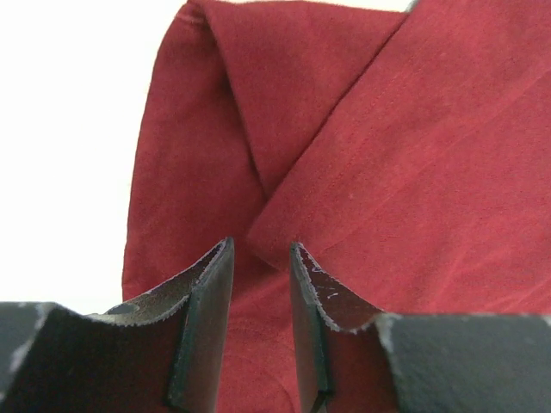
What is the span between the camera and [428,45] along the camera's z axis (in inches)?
5.91

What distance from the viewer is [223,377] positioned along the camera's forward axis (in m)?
0.183

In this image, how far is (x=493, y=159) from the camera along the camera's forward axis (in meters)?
0.194

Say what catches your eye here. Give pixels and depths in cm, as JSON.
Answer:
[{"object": "dark red t-shirt", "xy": [387, 155], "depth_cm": 15.8}]

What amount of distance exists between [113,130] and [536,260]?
10.45 inches

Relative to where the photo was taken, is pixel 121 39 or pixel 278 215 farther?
pixel 278 215

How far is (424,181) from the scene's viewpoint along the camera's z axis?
0.605 ft

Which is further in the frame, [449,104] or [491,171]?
[491,171]

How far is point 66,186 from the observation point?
14.0 centimetres

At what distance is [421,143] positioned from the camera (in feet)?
0.527

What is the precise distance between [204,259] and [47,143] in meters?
0.081

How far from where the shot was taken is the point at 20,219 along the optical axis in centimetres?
13.9

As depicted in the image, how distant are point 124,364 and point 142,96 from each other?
117 mm

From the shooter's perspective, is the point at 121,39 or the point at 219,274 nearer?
the point at 219,274

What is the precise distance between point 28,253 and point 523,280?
0.951 ft

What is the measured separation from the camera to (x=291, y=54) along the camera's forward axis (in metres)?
0.140

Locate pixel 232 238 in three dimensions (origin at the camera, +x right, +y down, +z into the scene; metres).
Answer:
(-0.019, 0.013, 0.148)

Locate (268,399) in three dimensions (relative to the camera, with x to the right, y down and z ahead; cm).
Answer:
(-0.4, 11.3, 19.9)
